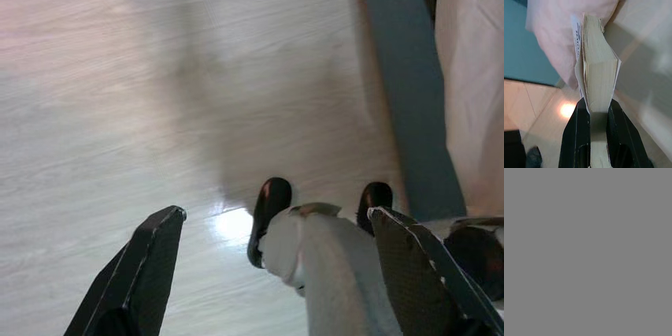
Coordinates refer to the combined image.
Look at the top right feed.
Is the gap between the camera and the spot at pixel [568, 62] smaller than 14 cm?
No.

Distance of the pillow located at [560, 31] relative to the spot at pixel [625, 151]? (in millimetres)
272 mm.

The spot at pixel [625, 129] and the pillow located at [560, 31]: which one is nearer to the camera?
The spot at pixel [625, 129].

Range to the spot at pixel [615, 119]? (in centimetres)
7.6 cm.

